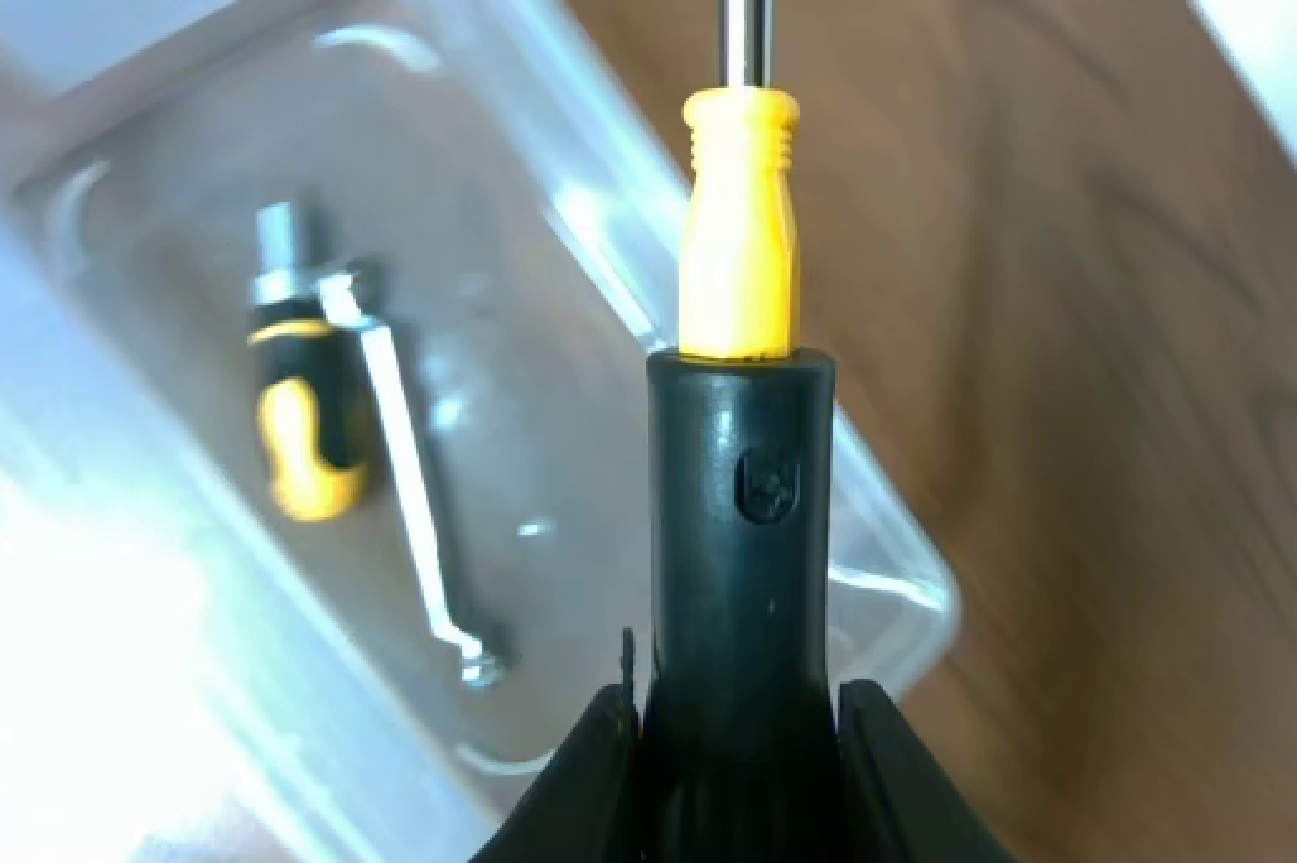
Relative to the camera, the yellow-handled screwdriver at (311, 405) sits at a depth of 27cm.
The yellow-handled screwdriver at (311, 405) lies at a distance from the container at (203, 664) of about 10cm.
